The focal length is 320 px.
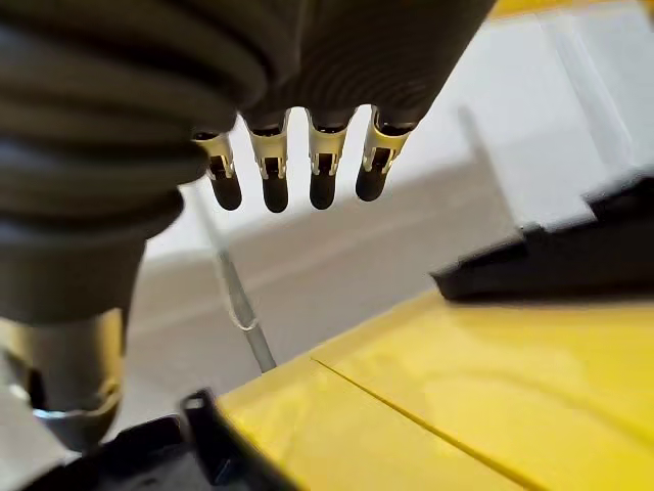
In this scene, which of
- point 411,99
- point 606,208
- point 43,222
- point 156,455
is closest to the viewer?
point 43,222

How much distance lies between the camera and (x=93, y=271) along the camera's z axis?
0.231 feet

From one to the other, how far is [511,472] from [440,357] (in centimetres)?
7.6

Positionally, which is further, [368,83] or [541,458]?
[541,458]

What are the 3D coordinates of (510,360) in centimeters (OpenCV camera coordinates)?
(9.5, 4.8, 15.5)

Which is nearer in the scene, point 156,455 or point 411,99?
point 411,99

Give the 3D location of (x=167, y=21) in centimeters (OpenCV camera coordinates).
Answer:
(-2.3, -3.8, 5.1)

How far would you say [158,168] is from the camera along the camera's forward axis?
62 mm

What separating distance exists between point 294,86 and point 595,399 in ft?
0.467

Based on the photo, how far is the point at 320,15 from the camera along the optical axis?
6.0 centimetres

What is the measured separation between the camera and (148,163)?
60mm

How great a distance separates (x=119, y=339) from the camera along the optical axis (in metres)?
0.089

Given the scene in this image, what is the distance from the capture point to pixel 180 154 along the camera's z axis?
6.3cm

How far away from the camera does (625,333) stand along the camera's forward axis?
0.143 meters

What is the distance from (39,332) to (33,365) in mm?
11

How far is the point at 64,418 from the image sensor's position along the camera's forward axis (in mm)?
90

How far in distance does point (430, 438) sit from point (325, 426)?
58mm

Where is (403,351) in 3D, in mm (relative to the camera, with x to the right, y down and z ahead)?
(56, 55, 198)

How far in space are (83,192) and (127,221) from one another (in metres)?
0.010

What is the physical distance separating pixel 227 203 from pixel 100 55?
0.503ft

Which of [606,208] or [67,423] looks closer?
[67,423]

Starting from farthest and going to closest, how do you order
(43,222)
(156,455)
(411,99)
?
(156,455), (411,99), (43,222)

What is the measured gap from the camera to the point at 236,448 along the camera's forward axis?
9.5cm
